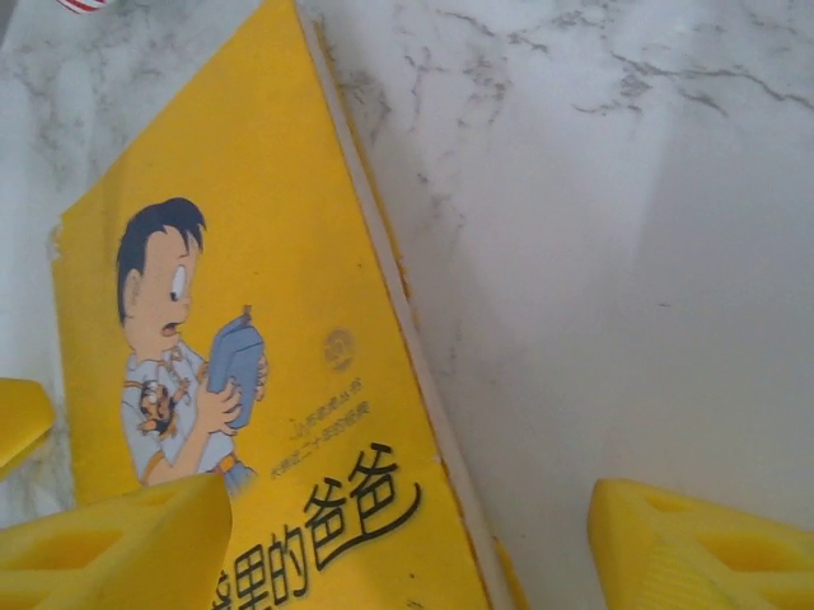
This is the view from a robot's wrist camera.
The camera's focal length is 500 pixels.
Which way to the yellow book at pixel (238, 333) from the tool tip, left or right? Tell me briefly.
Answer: Left.
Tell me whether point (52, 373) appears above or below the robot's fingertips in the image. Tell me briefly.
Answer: Point (52, 373) appears above the robot's fingertips in the image.
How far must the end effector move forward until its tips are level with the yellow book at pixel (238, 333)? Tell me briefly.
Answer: Roughly 49 millimetres ahead of the tips.
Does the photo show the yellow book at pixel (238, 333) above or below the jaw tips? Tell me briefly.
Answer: The yellow book at pixel (238, 333) appears above the jaw tips in the photo.
